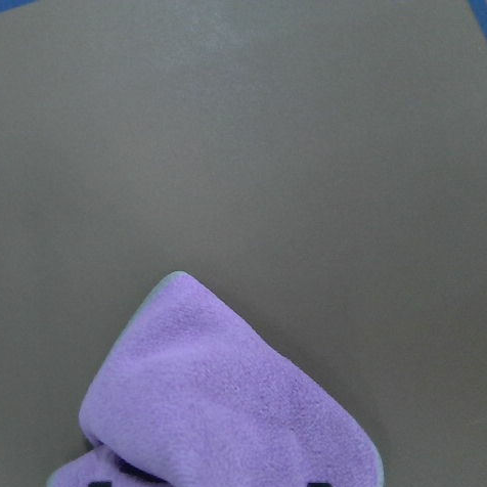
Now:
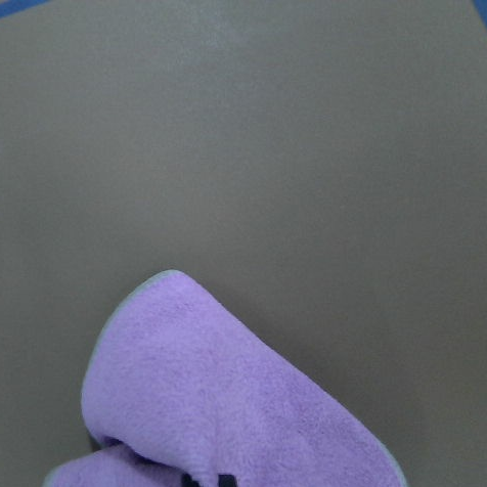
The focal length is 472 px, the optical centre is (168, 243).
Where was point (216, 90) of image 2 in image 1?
[214, 91]
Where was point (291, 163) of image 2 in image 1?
[285, 165]
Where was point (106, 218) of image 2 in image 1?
[101, 215]
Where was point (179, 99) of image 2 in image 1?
[177, 99]
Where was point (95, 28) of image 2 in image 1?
[96, 25]
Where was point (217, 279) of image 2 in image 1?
[208, 279]
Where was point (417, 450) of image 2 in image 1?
[400, 454]
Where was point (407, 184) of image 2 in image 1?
[400, 191]
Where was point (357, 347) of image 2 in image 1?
[345, 350]
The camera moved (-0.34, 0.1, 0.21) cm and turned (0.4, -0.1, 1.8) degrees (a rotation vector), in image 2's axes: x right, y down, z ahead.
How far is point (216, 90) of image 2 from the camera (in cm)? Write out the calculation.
Same point in image 1: (214, 91)
Lens distortion: small
Without the rotation = (214, 91) rotated by (-0.4, 0.1, -1.8) degrees = (210, 93)
Disparity in x = 210 − 216 = -6 px, too small to triangulate
Depth ≈ 27.1 cm
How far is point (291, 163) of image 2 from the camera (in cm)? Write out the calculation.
Same point in image 1: (285, 165)
Lens distortion: small
Without the rotation = (285, 165) rotated by (-0.4, 0.1, -1.8) degrees = (283, 165)
Disparity in x = 283 − 291 = -8 px, too small to triangulate
Depth ≈ 26.2 cm
